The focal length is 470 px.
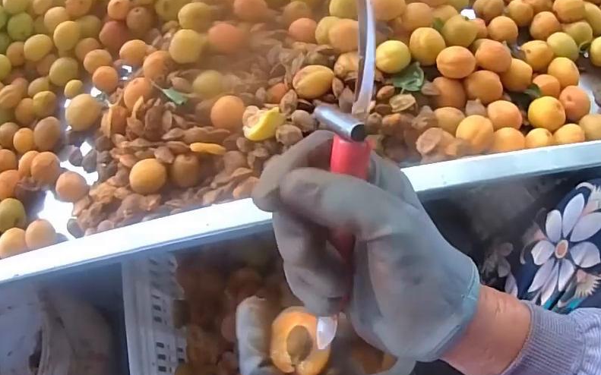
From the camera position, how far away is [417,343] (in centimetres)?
20.9

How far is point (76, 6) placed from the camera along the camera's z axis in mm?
552

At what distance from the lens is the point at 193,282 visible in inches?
26.58

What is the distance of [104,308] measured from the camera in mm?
729

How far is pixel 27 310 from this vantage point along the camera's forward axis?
84.6cm
